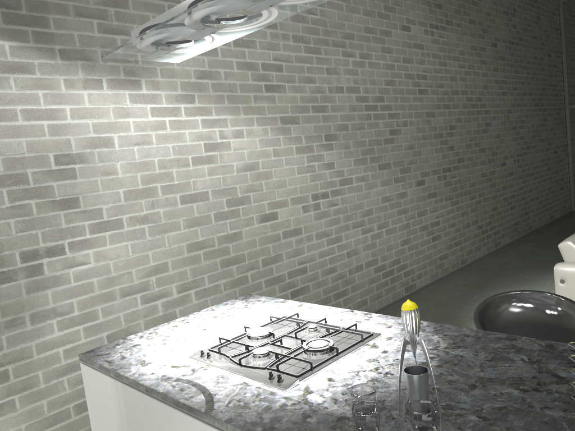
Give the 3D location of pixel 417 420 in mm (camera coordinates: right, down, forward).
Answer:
(291, 458, 1115)

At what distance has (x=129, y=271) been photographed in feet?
10.6

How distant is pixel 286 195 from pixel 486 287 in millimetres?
2711

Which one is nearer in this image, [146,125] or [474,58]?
[146,125]

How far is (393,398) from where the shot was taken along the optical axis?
1330 mm

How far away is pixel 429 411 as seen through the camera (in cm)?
116

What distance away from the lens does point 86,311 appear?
9.92ft

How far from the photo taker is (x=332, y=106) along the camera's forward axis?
15.4ft

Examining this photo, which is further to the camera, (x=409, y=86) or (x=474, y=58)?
(x=474, y=58)

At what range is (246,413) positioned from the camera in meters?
1.35

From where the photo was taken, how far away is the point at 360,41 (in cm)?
500

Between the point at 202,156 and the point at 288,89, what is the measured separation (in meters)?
1.10

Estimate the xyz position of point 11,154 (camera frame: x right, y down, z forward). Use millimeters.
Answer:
(-1519, -335, 2741)

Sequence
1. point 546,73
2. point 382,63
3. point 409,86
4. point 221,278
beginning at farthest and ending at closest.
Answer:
1. point 546,73
2. point 409,86
3. point 382,63
4. point 221,278

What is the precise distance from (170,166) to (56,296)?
1.12 meters

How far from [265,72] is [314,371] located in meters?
3.05

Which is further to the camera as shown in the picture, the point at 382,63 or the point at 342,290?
the point at 382,63

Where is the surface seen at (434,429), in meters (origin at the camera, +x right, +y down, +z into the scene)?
(0.33, 0.48, 1.12)

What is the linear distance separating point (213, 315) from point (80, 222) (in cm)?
122

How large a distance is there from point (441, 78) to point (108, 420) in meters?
5.57

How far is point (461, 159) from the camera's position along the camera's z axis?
653cm

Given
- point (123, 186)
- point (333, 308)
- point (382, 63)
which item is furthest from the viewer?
point (382, 63)

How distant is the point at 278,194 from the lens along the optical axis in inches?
164
